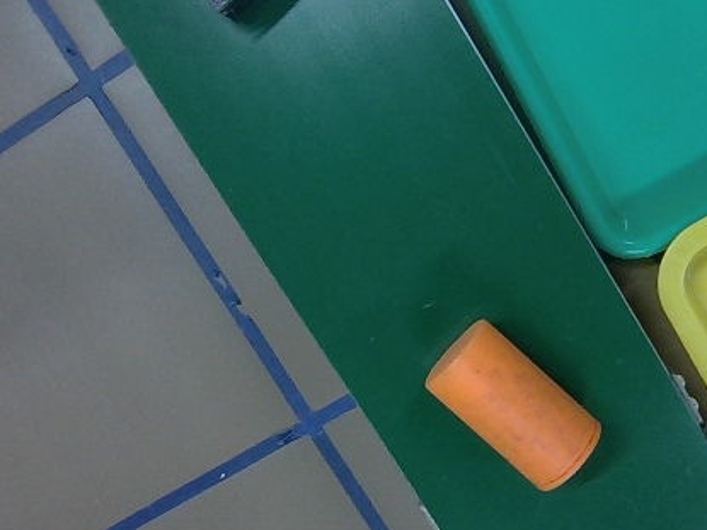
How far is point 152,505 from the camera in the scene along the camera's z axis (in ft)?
1.728

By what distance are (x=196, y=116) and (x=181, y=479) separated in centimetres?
24.2

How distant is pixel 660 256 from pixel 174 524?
354 mm

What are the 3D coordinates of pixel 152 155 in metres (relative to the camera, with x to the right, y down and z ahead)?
(-0.121, -0.066, 0.495)

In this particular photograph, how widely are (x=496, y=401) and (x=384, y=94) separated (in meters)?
0.165

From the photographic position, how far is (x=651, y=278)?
45.6 cm

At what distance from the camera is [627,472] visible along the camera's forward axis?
409 millimetres

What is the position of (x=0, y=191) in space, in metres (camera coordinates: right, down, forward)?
(-0.217, -0.045, 0.512)

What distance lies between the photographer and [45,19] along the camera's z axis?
49.3 centimetres

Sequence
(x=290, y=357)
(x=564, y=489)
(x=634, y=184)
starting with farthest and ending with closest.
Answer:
(x=290, y=357), (x=634, y=184), (x=564, y=489)

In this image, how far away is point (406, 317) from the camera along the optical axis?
415 millimetres

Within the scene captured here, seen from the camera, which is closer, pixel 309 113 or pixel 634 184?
pixel 309 113

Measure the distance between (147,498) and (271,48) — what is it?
0.303 meters

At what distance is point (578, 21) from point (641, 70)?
46 millimetres

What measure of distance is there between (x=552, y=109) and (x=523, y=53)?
3.6 centimetres

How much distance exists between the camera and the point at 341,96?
40.5 centimetres

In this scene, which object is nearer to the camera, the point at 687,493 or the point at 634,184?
the point at 687,493

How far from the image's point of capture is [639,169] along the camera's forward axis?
451mm

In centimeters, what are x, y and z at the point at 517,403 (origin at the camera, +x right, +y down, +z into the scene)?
(8.2, 6.9, 38.8)

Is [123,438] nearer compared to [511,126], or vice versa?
[511,126]

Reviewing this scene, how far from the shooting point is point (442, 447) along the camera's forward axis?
42.2cm

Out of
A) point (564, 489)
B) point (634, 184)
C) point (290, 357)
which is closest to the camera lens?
point (564, 489)

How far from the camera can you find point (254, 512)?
517 mm
